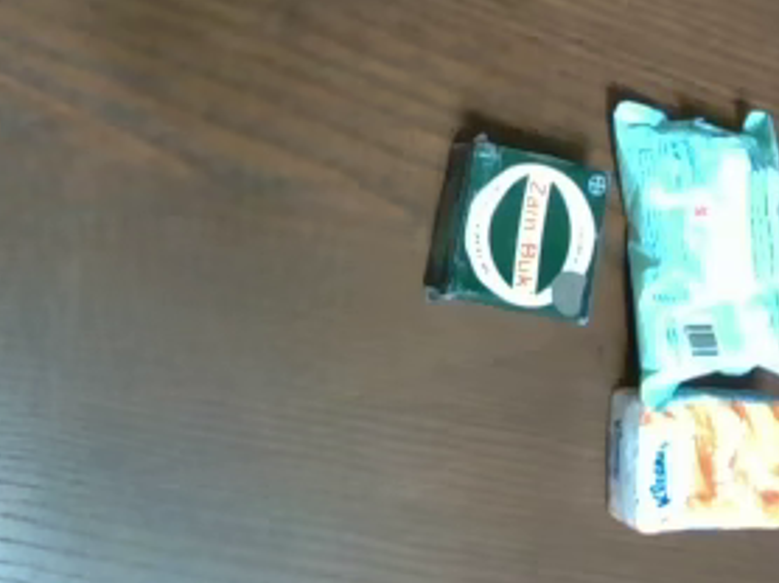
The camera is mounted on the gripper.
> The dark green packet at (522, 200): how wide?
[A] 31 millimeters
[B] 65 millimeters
B
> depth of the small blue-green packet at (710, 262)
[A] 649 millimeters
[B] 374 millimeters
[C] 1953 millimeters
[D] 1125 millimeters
B
